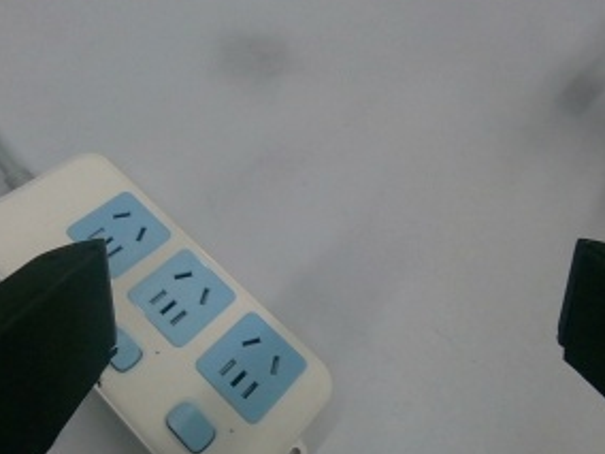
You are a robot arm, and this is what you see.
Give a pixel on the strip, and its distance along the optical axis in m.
(165, 312), 0.192 metres

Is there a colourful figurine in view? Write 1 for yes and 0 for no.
0

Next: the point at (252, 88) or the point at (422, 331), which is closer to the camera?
the point at (422, 331)

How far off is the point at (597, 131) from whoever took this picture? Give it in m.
0.360 metres

